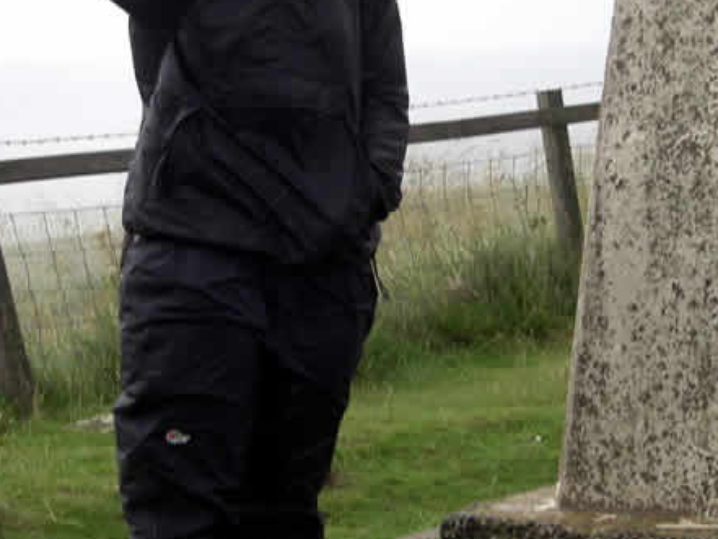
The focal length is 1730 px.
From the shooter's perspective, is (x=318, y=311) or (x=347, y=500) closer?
(x=318, y=311)

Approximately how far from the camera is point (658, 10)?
4.30 meters

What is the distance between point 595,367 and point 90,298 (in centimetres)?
696

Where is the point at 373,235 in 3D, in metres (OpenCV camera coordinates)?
(0.03, -0.08, 3.94)

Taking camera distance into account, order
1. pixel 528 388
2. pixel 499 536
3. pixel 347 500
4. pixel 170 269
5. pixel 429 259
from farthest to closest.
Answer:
pixel 429 259 → pixel 528 388 → pixel 347 500 → pixel 499 536 → pixel 170 269

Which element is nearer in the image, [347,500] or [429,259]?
[347,500]

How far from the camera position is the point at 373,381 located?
10789 millimetres

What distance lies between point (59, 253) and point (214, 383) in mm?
8518

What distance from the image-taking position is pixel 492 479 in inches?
323

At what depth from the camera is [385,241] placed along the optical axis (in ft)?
40.7

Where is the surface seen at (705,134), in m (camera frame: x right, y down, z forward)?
(0.84, -0.33, 4.20)

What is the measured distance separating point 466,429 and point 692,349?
196 inches

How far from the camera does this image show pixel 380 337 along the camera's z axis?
11195 mm

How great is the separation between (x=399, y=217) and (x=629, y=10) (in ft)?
27.2

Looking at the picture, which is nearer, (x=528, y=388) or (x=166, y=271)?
(x=166, y=271)

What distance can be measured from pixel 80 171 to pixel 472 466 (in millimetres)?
3447

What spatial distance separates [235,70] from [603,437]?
139cm

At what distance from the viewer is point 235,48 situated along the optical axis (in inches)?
146

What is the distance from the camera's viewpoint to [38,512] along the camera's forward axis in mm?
7826

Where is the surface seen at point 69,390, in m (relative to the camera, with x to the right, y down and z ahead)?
(-1.68, 0.70, 10.09)

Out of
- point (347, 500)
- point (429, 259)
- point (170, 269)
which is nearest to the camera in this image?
point (170, 269)

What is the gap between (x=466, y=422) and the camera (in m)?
9.25

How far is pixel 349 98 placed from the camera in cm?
382
